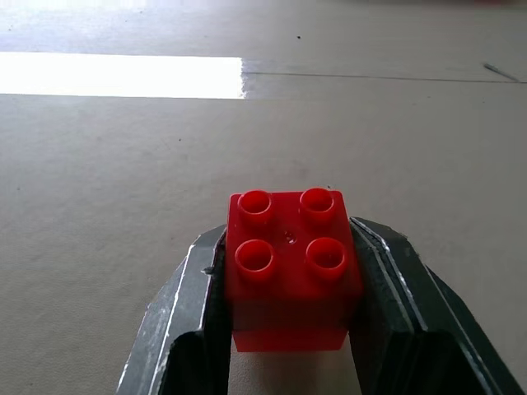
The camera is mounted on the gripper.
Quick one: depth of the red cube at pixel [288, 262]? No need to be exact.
3 inches.
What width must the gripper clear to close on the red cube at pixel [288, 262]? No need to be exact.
1 inch.
